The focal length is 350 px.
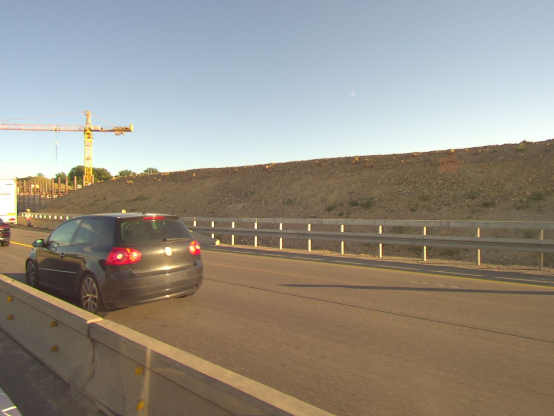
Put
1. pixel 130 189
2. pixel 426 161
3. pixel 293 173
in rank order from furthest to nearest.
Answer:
pixel 130 189, pixel 293 173, pixel 426 161

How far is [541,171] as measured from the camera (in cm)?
1532

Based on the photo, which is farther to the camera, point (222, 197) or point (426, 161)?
point (222, 197)

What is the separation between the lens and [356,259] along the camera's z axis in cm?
1036

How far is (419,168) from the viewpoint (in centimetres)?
1905

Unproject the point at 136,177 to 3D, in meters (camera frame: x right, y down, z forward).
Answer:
(-16.37, -3.46, 39.27)

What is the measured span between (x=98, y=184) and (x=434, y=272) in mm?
44565

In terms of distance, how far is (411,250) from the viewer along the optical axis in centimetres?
1326

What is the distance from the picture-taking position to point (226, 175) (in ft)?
95.0

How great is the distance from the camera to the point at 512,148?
17683mm

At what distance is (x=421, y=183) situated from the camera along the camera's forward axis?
701 inches

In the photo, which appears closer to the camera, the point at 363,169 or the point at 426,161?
the point at 426,161

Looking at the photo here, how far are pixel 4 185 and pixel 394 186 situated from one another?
27742 mm

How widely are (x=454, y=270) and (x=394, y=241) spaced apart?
2356 mm

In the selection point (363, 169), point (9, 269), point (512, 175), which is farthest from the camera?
point (363, 169)

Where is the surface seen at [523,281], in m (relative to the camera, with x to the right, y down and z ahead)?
(4.90, 1.43, 7.24)

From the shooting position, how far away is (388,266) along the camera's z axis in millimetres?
8960

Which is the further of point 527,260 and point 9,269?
point 527,260

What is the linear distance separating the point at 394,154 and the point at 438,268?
47.4ft

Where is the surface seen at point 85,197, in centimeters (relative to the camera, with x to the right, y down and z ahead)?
(-2263, -124, 3946)

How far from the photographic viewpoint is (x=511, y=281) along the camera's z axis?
23.4 feet

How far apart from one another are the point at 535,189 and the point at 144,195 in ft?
94.2

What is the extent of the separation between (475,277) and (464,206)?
28.0ft
